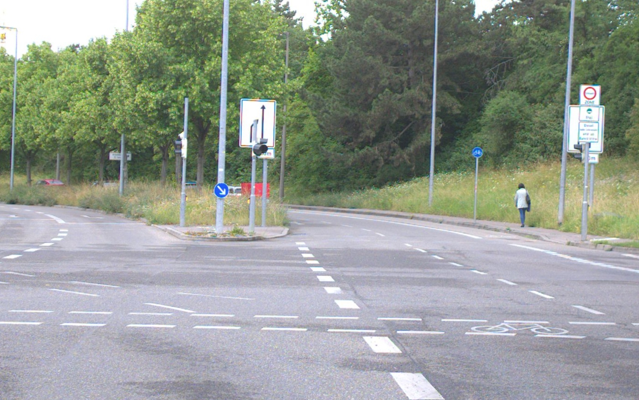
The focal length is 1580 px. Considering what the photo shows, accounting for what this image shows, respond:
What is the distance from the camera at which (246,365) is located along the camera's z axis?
13.1m

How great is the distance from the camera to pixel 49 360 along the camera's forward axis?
1306 cm

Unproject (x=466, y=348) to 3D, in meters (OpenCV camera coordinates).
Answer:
(1.36, 1.36, 14.65)

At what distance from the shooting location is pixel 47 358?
43.1 ft

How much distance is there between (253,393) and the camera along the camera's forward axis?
1121 cm

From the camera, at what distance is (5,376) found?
11908mm

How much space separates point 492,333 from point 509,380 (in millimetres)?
4100

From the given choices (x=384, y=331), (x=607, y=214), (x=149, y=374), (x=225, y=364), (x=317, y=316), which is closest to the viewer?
(x=149, y=374)

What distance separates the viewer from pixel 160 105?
60.5 m

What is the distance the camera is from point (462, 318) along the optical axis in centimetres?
1826

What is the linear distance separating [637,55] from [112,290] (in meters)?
61.5

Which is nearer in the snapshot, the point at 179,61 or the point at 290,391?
the point at 290,391

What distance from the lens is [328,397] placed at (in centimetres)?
1104

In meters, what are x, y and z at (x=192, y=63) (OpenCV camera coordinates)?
(-4.97, -5.31, 61.90)

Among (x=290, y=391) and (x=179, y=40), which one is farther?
(x=179, y=40)

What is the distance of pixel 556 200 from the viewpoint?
65877mm

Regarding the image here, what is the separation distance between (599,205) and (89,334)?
145 feet

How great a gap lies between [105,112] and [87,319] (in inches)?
2419

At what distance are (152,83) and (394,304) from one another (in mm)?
42382

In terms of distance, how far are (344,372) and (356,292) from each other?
10206 mm

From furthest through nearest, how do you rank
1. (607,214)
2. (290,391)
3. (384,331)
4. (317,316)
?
(607,214) → (317,316) → (384,331) → (290,391)

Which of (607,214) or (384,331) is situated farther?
(607,214)

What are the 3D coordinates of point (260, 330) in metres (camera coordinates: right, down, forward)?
(-0.61, 1.33, 16.21)
